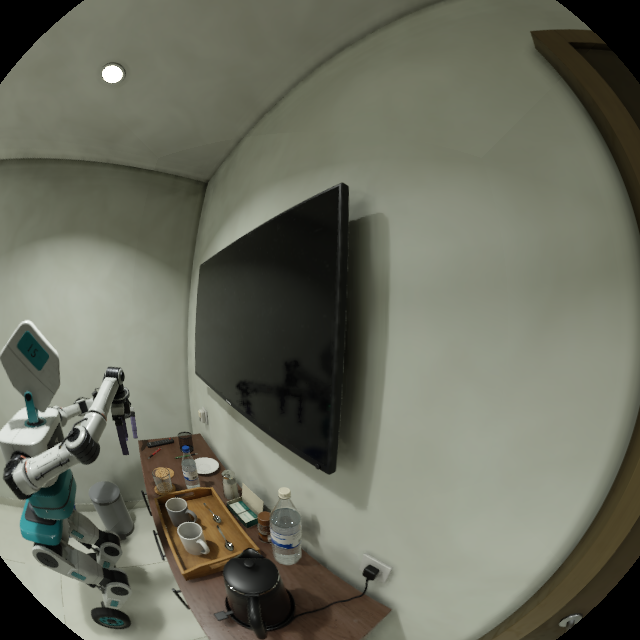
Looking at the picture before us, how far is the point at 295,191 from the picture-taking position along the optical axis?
62.7cm

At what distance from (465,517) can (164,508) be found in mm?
972

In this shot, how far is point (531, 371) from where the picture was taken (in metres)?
0.225

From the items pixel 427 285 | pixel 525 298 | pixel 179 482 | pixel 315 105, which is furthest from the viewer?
pixel 179 482

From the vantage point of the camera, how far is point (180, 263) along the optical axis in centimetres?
146.1

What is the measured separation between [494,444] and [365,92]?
0.828m

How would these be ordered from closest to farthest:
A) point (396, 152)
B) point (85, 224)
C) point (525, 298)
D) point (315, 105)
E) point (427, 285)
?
point (525, 298), point (427, 285), point (396, 152), point (315, 105), point (85, 224)

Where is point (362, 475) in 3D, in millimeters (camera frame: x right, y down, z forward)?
(87, 320, 417)

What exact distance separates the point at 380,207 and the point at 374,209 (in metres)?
0.014

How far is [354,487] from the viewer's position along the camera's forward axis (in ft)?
1.403

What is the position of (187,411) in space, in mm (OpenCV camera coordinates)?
(-979, 676, 1496)

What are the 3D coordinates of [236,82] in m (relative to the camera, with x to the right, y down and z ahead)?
(-0.375, -1.067, 0.649)

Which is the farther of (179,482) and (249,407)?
(179,482)

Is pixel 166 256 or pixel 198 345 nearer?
pixel 198 345

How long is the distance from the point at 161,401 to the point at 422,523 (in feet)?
5.562

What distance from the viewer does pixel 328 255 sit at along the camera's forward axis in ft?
1.365

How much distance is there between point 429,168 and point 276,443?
78.2 centimetres

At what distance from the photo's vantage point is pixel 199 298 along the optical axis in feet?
3.437

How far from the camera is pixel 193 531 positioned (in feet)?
1.551

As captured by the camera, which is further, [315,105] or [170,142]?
[170,142]

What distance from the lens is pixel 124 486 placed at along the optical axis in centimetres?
105.4

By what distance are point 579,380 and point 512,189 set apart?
0.283 meters

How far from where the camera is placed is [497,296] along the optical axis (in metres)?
0.268
